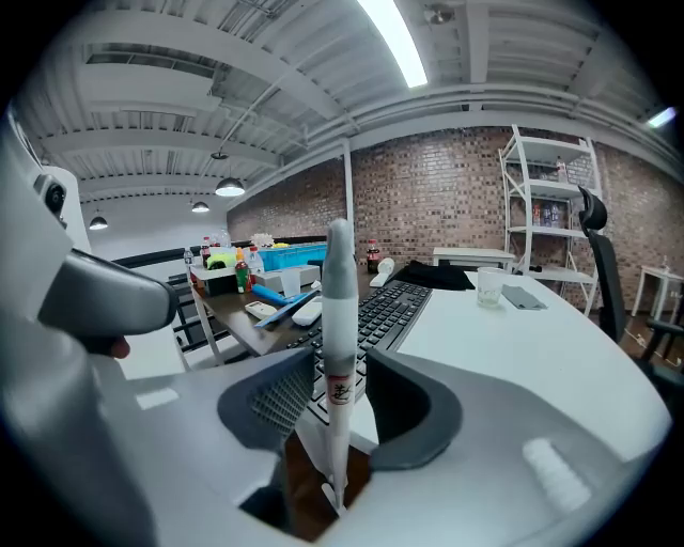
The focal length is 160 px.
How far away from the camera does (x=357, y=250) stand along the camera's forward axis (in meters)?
2.506

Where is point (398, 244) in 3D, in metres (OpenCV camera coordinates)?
(0.802, -0.371, 2.171)

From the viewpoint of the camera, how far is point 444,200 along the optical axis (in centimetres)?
176.3

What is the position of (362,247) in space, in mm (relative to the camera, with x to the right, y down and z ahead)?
(339, -359, 2450)

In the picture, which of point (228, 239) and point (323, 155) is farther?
point (323, 155)

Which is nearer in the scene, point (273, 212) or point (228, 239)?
point (228, 239)

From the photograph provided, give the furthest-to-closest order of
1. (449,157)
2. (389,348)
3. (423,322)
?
(449,157)
(423,322)
(389,348)

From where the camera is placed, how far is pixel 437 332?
25.5cm

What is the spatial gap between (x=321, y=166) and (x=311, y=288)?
2788 millimetres

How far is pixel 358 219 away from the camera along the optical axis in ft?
7.902

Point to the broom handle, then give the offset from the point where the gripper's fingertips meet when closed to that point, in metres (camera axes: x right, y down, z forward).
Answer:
(339, 310), offset (0.006, -0.032, -0.022)

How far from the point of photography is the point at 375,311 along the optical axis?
12.39 inches

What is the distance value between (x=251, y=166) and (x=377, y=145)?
2.981 m

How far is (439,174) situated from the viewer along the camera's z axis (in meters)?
1.715

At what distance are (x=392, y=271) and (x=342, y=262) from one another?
2.294ft

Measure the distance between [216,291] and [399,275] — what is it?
0.754 meters

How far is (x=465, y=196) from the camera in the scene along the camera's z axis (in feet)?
5.297

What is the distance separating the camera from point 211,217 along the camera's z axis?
13.132 feet
